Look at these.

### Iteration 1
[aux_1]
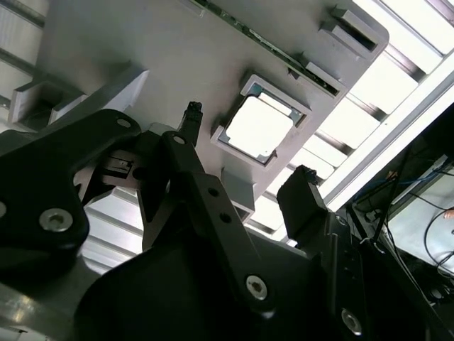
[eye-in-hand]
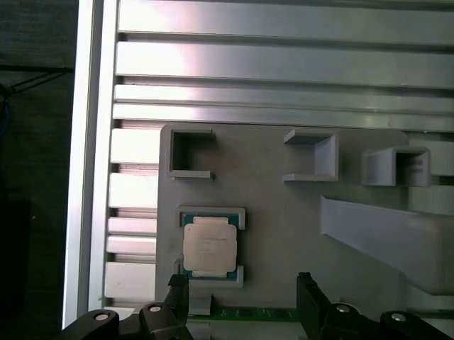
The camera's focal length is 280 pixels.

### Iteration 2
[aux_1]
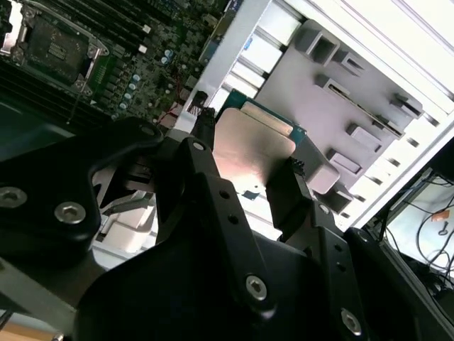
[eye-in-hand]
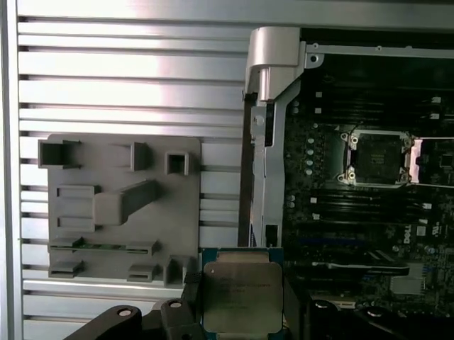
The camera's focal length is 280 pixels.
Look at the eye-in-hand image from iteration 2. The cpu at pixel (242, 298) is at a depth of 150 mm.
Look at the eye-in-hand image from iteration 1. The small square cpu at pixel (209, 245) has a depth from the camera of 228 mm.
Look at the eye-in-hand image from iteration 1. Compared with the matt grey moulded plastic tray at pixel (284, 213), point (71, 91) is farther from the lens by 865 mm.
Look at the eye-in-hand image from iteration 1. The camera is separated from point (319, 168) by 235 mm.
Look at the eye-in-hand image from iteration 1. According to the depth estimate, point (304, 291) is 129 mm from the camera.
